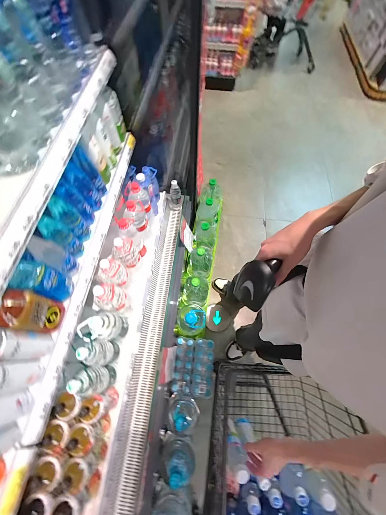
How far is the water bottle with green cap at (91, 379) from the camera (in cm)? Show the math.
Edges: (65, 386), (116, 377)
True size ≈ 18.1 cm
Size in pixels = sqrt((116 - 65)^2 + (386 - 377)^2) = 52 px
Focal length ≈ 200 px
Depth = focal length * true size / size in pixels = 200 * 18.1 / 52 = 69.6 cm
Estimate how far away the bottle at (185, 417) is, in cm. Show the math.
Edges: (183, 395), (183, 434)
True size ≈ 19.4 cm
Size in pixels = 434 - 395 = 39 px
Depth = focal length * true size / size in pixels = 200 * 19.4 / 39 = 99.5 cm
